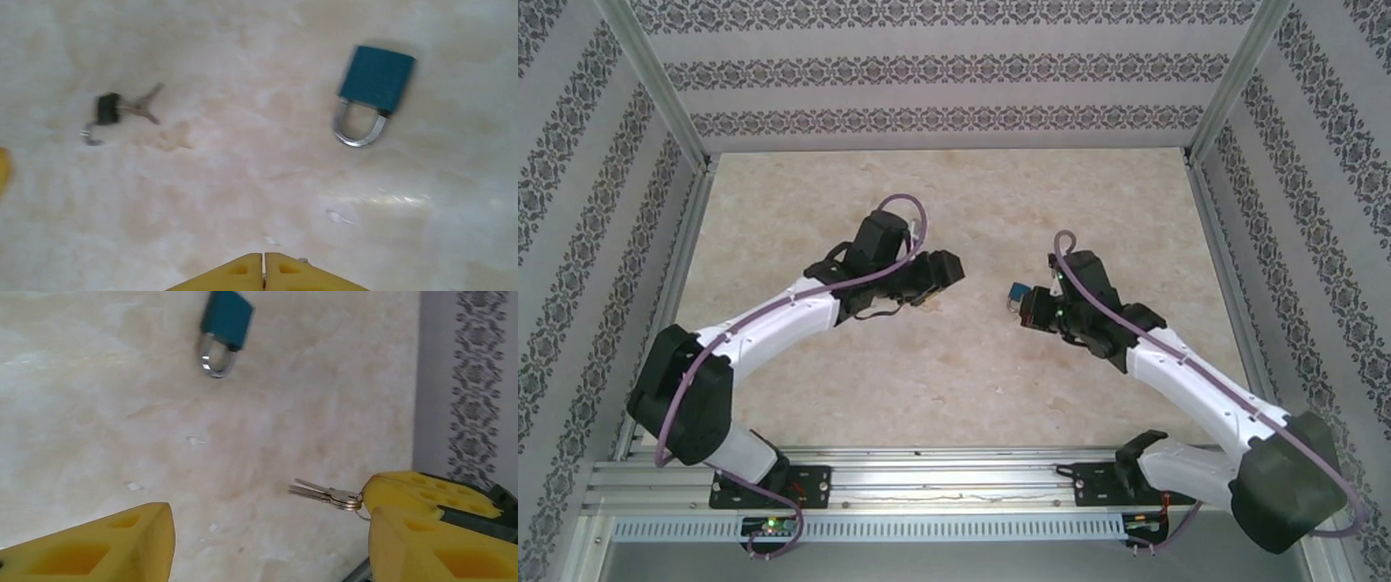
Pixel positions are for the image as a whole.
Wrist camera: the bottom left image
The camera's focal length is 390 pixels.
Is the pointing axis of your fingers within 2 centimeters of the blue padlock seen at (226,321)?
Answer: No.
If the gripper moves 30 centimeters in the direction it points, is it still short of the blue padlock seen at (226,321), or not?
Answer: No.
